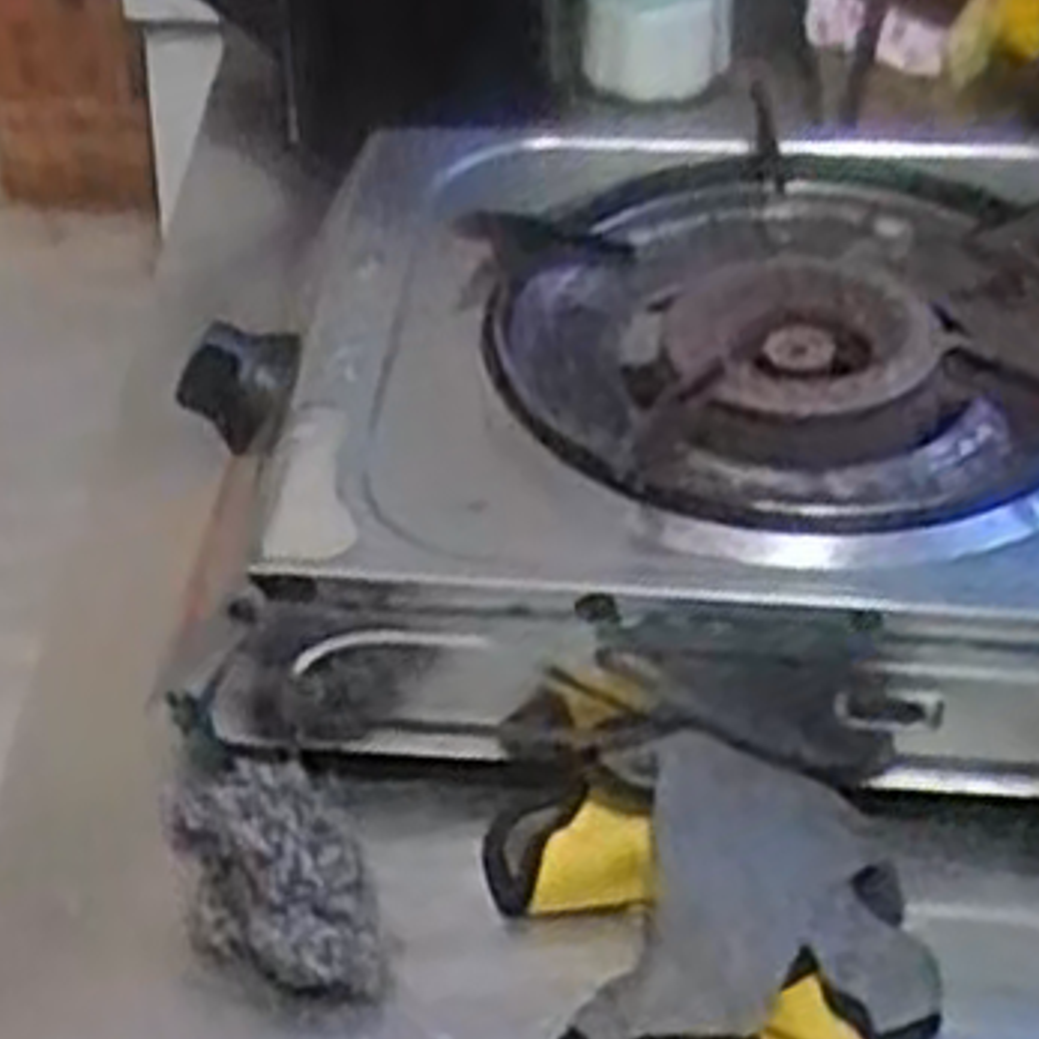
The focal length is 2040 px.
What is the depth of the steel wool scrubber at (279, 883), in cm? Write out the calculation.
Endpoints: (292, 760), (292, 997)
True span ~ 7.9 cm
Apparent span = 997 - 760 = 237 px
Distance from the camera = focal length * true span / apparent span = 2040 * 7.9 / 237 = 68.0 cm
